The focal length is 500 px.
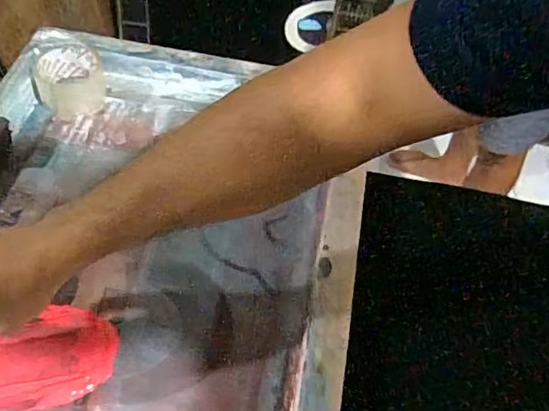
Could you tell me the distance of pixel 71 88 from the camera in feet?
2.107

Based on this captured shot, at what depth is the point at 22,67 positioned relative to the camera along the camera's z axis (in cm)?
64.8

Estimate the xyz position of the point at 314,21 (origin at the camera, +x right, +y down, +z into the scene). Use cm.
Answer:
(10.0, -54.8, 165.1)

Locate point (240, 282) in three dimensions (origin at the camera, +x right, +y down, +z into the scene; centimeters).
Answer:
(-4.0, 8.3, 52.8)

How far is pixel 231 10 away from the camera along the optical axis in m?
1.992

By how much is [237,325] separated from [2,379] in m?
0.230

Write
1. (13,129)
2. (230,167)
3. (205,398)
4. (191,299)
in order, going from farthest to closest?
1. (13,129)
2. (191,299)
3. (205,398)
4. (230,167)

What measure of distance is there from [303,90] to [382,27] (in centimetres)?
5.6

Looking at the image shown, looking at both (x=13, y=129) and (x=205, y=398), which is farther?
(x=13, y=129)

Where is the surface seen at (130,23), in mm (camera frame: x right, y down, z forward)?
(-536, -652, 1851)

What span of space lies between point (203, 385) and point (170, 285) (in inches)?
4.41

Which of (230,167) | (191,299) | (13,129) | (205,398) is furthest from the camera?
(13,129)

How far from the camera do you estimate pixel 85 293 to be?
0.488 metres

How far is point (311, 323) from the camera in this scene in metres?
0.484

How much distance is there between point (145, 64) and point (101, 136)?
128 millimetres

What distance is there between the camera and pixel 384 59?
12.54 inches

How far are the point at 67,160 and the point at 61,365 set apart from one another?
27.0cm

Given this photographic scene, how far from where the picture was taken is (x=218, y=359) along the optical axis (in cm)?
46.8

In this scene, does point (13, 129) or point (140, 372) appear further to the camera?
point (13, 129)

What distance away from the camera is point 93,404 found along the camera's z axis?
0.422 metres

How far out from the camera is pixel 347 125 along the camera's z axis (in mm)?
332

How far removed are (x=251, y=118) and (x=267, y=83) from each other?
28 millimetres

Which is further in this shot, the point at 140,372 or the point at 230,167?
the point at 140,372
